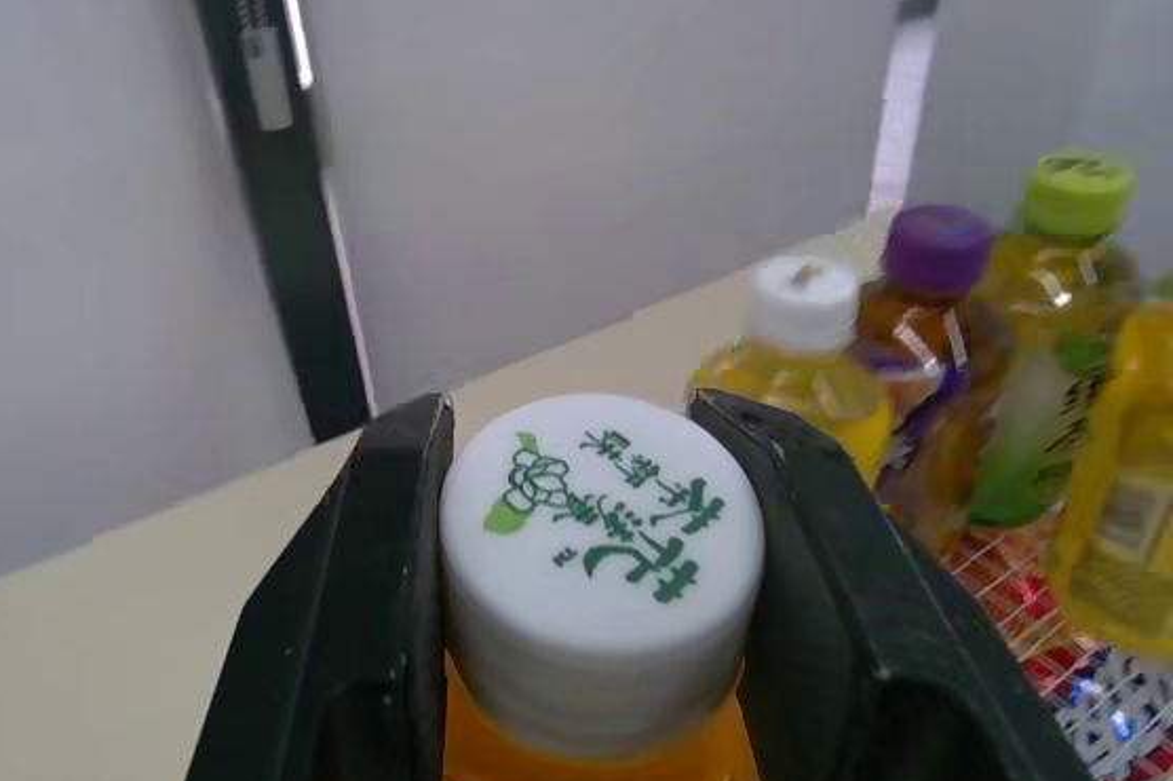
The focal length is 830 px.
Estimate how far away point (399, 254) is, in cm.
78.0
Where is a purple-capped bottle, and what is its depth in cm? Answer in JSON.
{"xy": [941, 351], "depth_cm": 27.1}
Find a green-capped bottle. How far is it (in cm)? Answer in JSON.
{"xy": [1062, 281], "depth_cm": 29.7}
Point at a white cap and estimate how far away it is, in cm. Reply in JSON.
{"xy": [604, 535], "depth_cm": 7.4}
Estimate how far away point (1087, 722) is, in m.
0.335
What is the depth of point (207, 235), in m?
0.689
